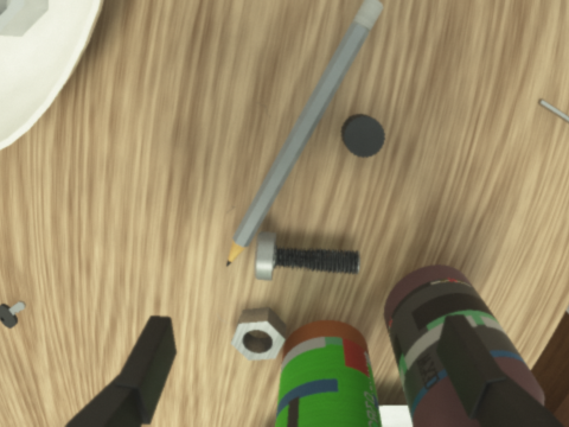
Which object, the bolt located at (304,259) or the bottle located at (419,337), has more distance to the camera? The bolt
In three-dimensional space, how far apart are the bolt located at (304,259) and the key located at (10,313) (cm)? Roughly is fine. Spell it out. Twenty-two centimetres
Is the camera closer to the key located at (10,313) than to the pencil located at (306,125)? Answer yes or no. No
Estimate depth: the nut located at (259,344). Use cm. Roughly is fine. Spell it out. Twenty centimetres
